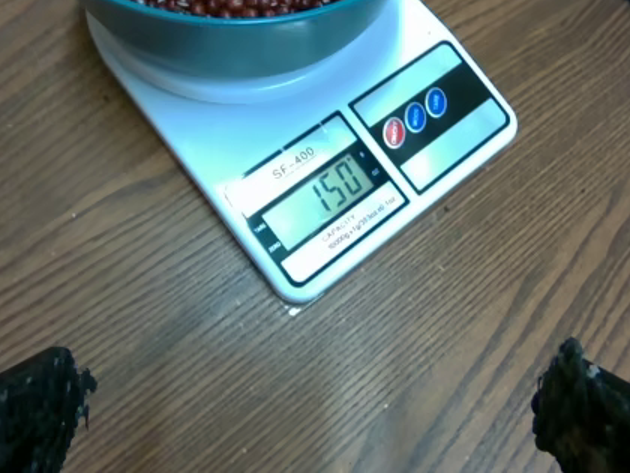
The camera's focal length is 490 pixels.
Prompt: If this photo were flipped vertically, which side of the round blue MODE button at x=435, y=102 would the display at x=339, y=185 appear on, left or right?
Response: left

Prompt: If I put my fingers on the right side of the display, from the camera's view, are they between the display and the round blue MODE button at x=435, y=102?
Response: yes

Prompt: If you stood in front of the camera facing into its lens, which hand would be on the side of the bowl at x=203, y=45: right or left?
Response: right

